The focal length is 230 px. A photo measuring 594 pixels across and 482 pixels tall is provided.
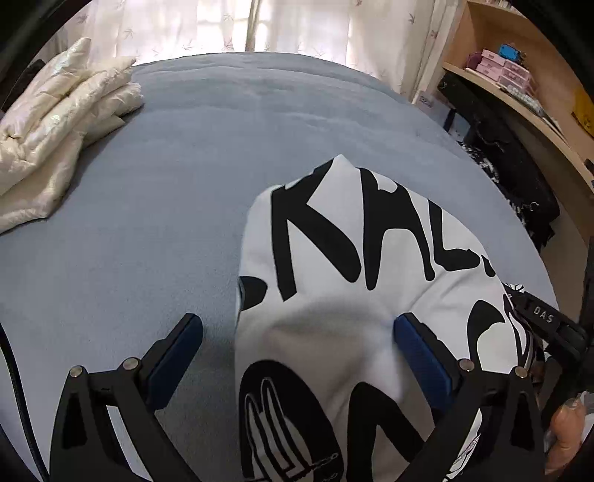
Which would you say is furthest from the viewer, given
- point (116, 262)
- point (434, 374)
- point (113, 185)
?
point (113, 185)

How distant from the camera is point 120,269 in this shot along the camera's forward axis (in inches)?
4.18

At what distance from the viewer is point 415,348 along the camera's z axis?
8.5 cm

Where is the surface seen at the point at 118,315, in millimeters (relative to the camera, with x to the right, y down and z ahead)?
(-95, 34, 92)

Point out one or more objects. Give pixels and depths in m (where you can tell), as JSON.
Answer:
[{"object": "folded cream puffer jacket", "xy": [55, 122]}, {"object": "blue-grey bed cover", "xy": [185, 166], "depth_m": 0.166}]

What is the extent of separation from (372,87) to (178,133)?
0.601m

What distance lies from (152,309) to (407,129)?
17.73 inches

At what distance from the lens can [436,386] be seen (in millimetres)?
61

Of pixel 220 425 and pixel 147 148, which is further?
pixel 147 148

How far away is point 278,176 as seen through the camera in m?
0.178

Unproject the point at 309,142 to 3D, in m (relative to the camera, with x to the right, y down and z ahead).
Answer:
(0.015, -0.115, 0.224)

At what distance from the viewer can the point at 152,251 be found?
4.65 inches

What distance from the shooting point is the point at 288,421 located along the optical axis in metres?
0.074

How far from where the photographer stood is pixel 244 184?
0.542 ft

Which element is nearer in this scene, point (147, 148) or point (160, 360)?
point (160, 360)

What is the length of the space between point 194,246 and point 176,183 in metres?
0.064

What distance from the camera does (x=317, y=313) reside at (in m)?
0.101

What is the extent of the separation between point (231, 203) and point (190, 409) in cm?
12.9
